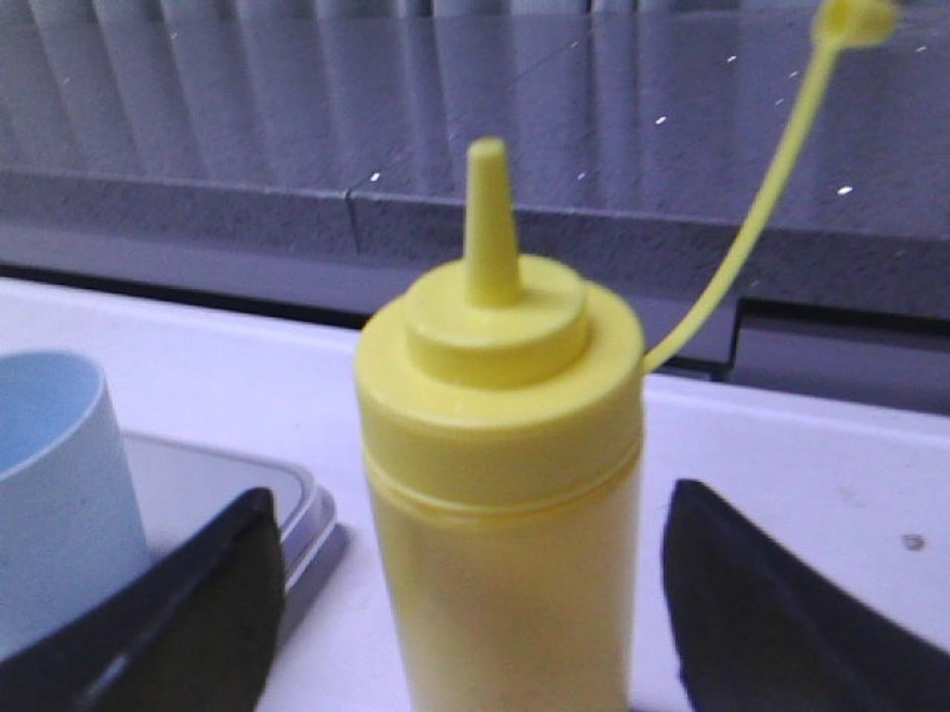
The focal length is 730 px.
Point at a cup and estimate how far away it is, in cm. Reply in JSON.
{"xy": [74, 548], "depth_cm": 22.7}
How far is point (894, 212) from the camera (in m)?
0.348
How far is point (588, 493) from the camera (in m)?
0.150
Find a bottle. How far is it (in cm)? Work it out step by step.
Position in the image: (499, 378)
Edge pixels: (362, 424), (640, 424)
Size in the image = 640 − 362 = 278 px
Real size ≈ 5.9 cm
Depth = focal length × real size / size in the image = 730 × 5.9 / 278 = 15.5 cm
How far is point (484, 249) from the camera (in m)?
0.147
